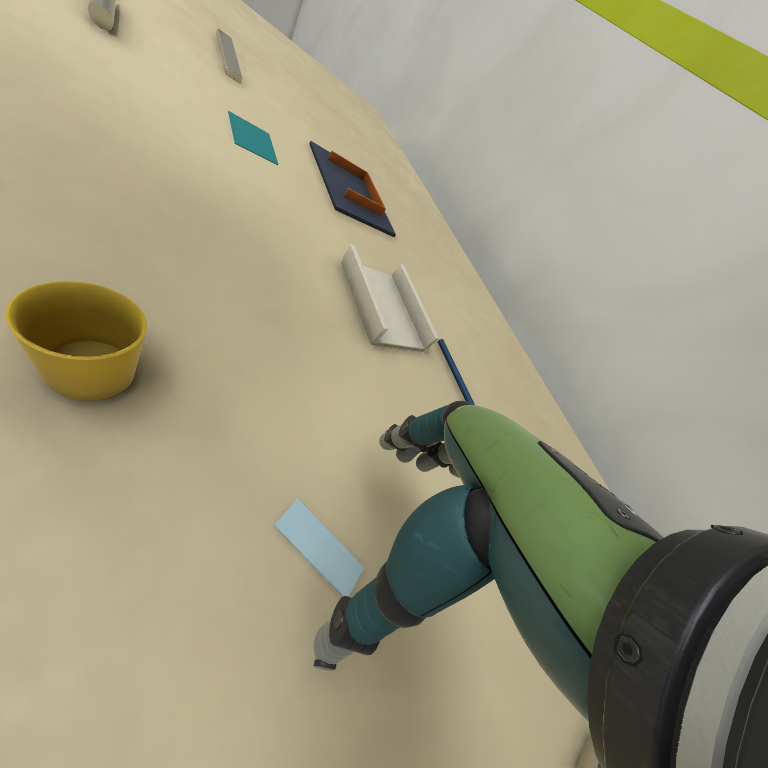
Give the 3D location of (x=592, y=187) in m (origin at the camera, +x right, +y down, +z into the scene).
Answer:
(0.518, -0.488, 0.734)

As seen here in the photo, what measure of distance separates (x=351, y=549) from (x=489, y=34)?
1504 millimetres

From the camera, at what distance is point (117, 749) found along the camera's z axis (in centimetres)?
12.9

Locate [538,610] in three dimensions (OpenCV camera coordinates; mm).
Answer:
(33, 49, 63)

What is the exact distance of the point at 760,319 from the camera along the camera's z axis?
0.534 m

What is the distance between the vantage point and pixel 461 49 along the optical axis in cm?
104.2

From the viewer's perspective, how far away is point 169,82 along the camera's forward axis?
0.417 metres

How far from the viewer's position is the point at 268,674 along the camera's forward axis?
16.8 centimetres

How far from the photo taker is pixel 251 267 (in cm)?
32.5

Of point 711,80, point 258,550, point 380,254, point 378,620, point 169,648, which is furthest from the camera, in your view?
point 711,80

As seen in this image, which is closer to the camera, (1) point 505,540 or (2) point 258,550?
(1) point 505,540

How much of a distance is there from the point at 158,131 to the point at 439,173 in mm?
1018

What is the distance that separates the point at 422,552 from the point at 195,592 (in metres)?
0.156

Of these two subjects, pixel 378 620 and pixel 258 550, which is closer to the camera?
pixel 378 620

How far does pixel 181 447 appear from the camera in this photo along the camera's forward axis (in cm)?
20.0

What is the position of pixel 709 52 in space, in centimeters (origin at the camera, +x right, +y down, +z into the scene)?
(64.7, -65.8, 58.7)

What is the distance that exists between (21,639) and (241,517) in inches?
3.79

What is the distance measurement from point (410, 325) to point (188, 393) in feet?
1.003

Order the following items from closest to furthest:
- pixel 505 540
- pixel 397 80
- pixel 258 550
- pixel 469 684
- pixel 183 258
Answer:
pixel 505 540 → pixel 258 550 → pixel 469 684 → pixel 183 258 → pixel 397 80

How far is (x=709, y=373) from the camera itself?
579 millimetres

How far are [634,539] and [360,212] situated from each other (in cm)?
60.6

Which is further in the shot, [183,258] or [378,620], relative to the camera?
[183,258]

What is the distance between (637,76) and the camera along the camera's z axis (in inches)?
26.47
